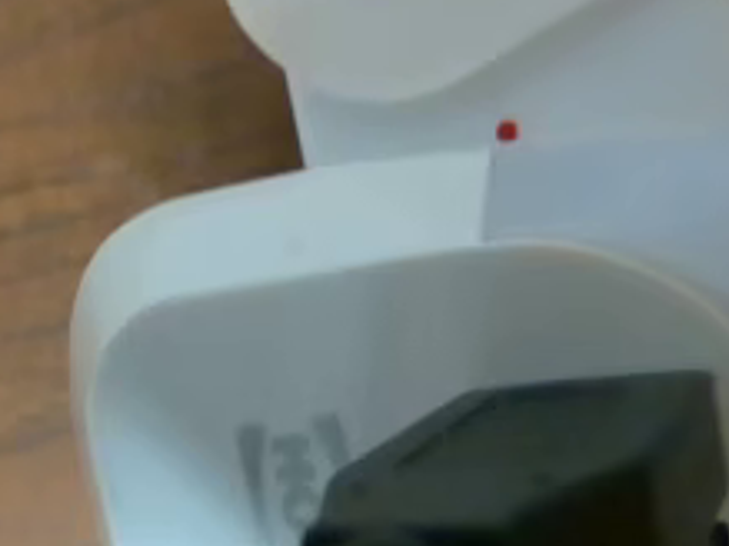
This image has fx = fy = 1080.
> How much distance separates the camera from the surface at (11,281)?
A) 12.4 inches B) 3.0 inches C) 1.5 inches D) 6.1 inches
D
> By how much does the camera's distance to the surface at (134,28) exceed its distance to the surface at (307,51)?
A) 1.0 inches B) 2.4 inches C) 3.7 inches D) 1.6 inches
D
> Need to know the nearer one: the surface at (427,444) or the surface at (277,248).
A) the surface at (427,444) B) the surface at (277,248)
A
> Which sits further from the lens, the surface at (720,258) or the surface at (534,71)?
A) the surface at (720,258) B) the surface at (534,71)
B
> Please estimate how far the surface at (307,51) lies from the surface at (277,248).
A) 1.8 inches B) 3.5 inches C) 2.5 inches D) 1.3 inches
D
